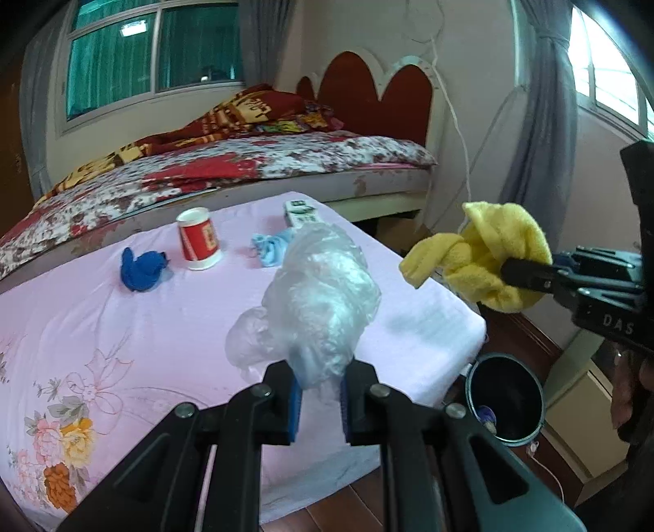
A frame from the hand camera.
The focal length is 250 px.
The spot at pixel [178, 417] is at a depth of 59 millimeters.
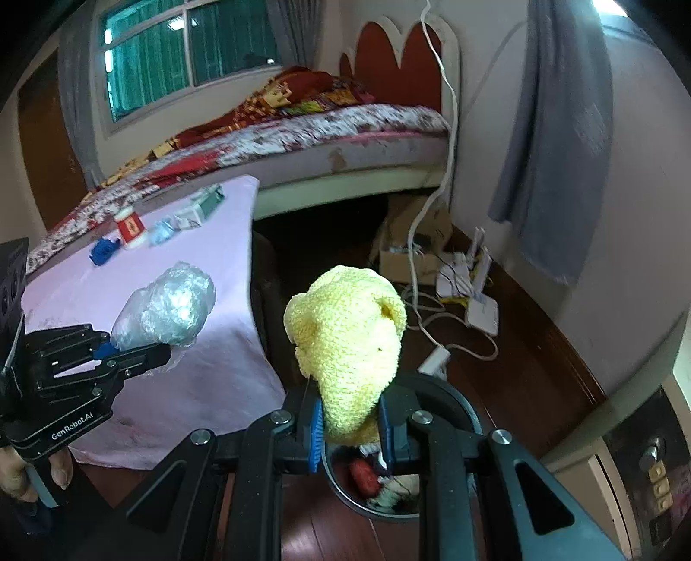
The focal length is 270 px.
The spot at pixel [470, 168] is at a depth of 821 millimeters.
